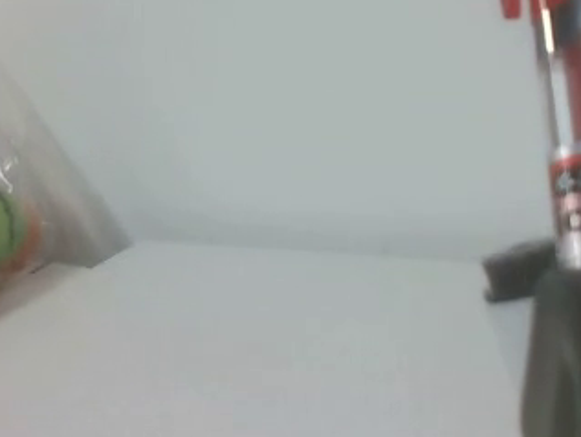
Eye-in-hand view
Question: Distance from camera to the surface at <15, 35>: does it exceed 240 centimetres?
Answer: No

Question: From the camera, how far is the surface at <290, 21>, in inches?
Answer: 27.6 inches

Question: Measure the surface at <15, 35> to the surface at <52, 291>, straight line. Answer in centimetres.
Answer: 25.4 centimetres

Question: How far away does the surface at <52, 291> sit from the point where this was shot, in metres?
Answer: 1.022 metres

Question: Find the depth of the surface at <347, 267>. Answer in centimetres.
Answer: 75.1 centimetres

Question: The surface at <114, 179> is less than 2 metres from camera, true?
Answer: Yes

